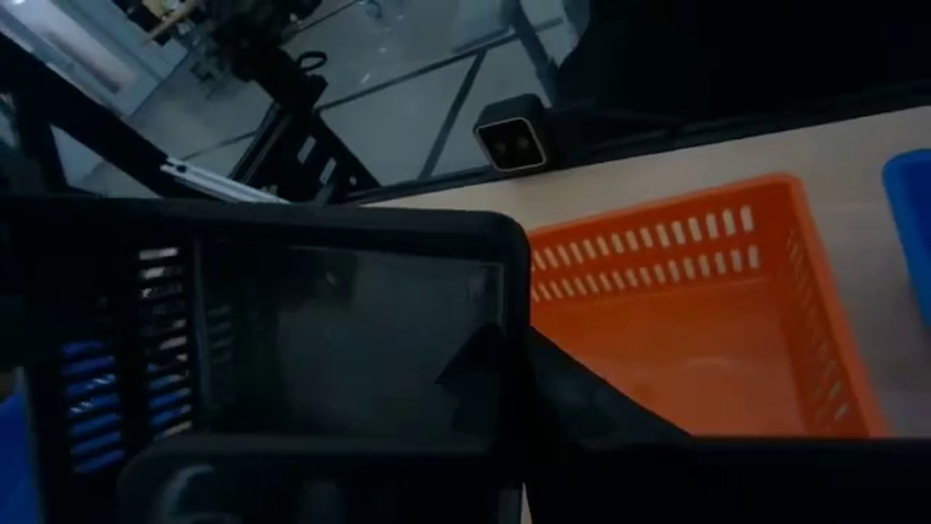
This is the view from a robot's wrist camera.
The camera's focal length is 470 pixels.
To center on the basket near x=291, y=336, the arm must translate left.
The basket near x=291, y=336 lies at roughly 15 cm from the camera.
